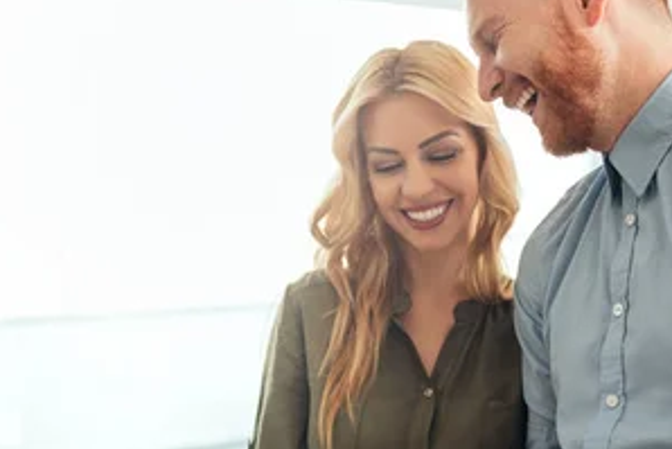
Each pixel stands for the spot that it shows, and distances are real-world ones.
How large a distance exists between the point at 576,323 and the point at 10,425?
2.72 m

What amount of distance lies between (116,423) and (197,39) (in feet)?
4.06

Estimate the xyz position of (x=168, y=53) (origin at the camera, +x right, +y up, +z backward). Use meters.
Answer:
(-0.53, 0.55, -4.06)

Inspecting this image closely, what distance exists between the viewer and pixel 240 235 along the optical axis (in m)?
4.28

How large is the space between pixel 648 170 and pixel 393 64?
2.74ft

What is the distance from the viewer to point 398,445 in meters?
2.06

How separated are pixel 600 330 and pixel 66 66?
9.03 ft

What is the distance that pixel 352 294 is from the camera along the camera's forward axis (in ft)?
7.07

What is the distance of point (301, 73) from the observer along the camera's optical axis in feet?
14.1

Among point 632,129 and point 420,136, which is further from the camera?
point 420,136

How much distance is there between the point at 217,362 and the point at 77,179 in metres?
0.81

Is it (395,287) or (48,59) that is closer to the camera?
(395,287)

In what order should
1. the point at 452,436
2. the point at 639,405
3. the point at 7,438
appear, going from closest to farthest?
1. the point at 639,405
2. the point at 452,436
3. the point at 7,438

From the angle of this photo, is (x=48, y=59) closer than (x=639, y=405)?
No

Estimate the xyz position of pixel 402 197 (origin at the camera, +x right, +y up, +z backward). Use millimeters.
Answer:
(111, 45, -2121)

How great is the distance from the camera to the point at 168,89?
407 cm

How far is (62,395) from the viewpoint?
3.95m

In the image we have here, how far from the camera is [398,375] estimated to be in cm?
210

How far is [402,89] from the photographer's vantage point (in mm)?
2150

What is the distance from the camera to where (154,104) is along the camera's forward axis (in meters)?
4.05

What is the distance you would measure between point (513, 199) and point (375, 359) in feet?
1.19

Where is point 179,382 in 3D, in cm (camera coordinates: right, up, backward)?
(-51, -51, -422)

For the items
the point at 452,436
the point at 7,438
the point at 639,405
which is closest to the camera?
the point at 639,405
